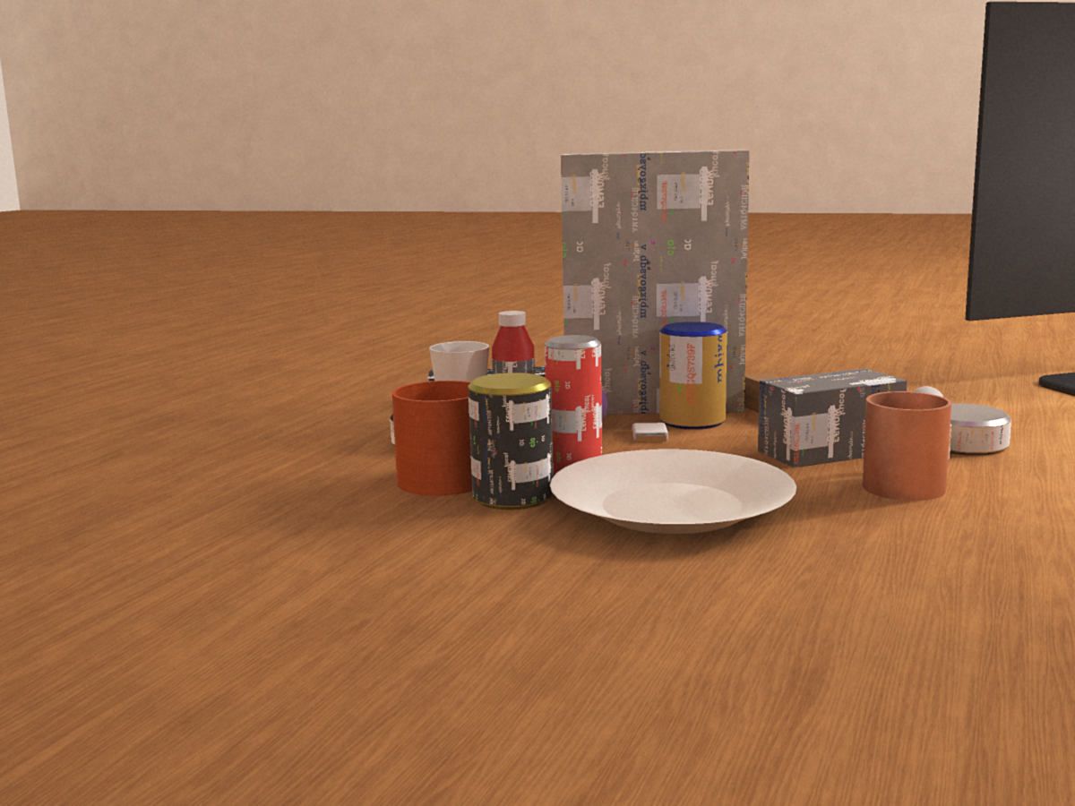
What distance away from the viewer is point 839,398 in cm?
109.1

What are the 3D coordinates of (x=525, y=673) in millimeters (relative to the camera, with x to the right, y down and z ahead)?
(-7, 167, 688)

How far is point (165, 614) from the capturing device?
0.787 metres

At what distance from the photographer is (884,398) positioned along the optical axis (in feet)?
3.391

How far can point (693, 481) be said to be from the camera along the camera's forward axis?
1.038m

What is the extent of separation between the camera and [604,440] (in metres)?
1.205

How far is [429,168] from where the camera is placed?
4896mm

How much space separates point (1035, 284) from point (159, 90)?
16.143 ft

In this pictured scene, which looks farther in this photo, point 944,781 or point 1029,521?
point 1029,521

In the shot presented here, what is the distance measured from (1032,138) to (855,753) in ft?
2.899

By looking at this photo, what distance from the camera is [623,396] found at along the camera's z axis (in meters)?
1.308

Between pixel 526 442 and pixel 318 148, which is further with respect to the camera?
pixel 318 148

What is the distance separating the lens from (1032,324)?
1826 mm

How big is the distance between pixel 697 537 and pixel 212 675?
400 mm

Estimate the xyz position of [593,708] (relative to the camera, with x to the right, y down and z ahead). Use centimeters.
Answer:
(3.2, 17.6, 64.4)

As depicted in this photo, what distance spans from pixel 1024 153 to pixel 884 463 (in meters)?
0.469

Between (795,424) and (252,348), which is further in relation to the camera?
(252,348)
